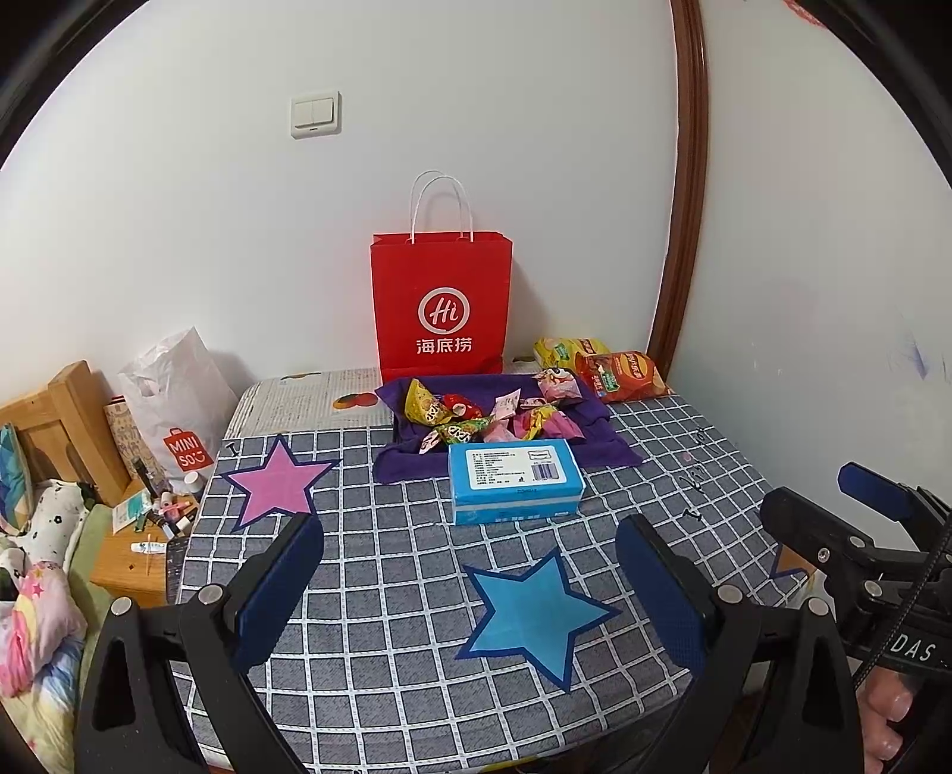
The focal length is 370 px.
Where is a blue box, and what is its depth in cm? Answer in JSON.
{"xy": [517, 479], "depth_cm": 41.3}
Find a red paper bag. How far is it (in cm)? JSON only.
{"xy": [441, 286], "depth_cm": 55.3}
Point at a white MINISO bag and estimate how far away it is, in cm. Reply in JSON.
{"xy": [179, 401], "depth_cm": 50.0}
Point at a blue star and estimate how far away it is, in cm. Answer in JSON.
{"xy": [534, 616], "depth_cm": 32.4}
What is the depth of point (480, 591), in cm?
34.8
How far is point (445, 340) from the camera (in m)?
0.615
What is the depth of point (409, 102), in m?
0.457
